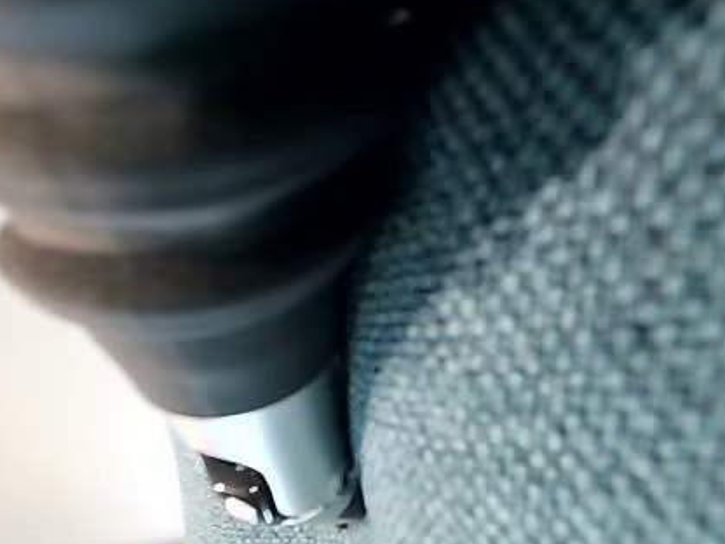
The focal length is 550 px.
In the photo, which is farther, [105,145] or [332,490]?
[332,490]

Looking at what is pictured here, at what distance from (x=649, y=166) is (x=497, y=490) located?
0.04 meters

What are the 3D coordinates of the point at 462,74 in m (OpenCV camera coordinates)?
(0.009, -0.018, 0.053)

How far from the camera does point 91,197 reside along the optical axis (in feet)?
0.22

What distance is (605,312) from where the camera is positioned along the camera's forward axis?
0.06m

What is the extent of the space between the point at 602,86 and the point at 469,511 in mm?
56

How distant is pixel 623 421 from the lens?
5.8 centimetres

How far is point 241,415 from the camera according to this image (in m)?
0.09

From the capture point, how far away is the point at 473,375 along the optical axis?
7.2 centimetres

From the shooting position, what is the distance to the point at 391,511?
0.278 ft

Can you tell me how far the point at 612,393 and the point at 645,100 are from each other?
0.03 metres

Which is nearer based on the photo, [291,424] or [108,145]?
[108,145]

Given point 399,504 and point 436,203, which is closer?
point 436,203

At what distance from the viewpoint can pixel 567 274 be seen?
6.1cm

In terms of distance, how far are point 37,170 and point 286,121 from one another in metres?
0.03

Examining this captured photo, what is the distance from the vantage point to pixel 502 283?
0.219 ft

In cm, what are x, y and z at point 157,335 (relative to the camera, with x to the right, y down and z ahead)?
(-2.8, 0.9, 7.8)

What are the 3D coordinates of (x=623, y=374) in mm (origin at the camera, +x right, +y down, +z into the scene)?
(29, 11, 58)

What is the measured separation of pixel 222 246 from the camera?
7.4cm

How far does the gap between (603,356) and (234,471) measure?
0.06m
